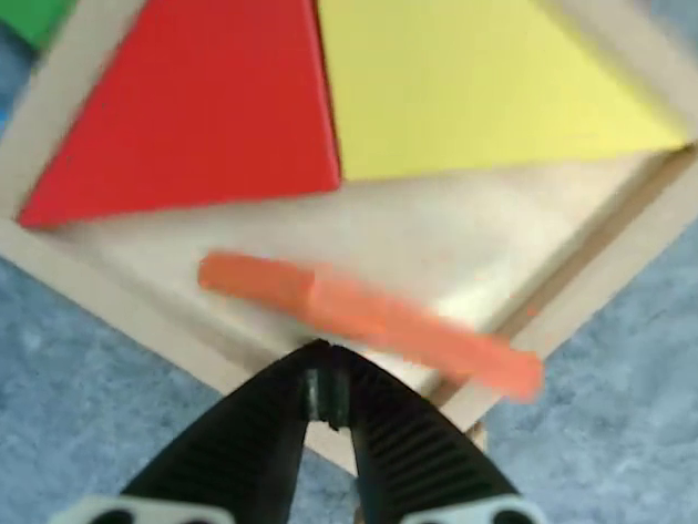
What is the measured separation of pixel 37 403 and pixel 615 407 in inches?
5.95

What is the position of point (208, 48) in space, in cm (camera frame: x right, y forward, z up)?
(-2.6, 9.2, 3.9)

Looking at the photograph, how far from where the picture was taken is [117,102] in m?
0.096

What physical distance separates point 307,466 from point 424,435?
59 millimetres

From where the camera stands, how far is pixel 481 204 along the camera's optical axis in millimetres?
109

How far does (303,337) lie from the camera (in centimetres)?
12.3

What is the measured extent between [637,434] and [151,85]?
14.2 cm

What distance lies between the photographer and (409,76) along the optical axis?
0.093 meters

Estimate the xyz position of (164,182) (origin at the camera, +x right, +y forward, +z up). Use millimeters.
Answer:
(-37, 101, 16)

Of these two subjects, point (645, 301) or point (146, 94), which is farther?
point (645, 301)

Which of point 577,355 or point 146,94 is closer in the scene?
point 146,94

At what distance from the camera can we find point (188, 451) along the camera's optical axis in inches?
3.37

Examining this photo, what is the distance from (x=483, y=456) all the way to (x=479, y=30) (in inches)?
2.97

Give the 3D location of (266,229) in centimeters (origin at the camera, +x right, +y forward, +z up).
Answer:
(-1.8, 11.3, 0.7)

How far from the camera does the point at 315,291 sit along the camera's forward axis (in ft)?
0.326

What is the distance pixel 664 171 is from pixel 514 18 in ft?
0.151

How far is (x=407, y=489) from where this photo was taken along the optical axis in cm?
8.1

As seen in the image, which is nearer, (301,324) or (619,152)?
(619,152)

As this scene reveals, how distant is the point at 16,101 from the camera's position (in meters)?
0.106

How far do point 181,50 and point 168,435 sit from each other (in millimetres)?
98

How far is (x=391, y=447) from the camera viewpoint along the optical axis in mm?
89
